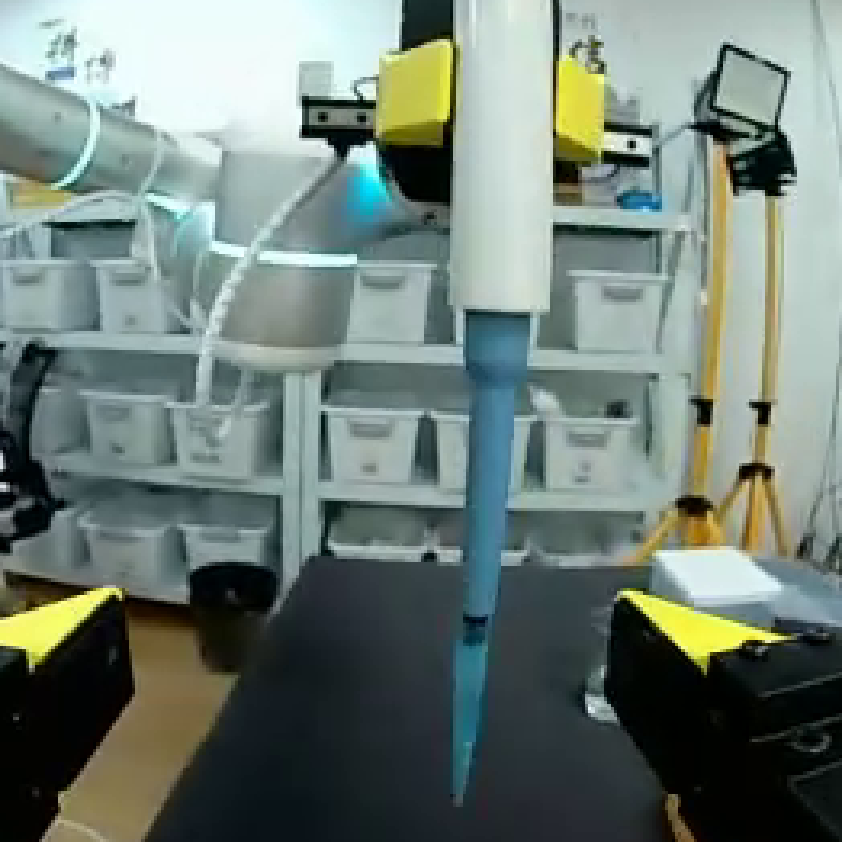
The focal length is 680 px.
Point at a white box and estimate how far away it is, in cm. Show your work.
Location: (393, 287)
Opposite edges: (386, 343), (396, 260)
Size in the image = sqrt((396 - 386)**2 + (343 - 260)**2) = 84 px
Real size ~ 24.1 cm
Depth = focal length * real size / size in the image = 680 * 24.1 / 84 = 195.1 cm
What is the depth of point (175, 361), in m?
2.392
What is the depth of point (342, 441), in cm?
198.1
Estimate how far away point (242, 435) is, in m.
1.978
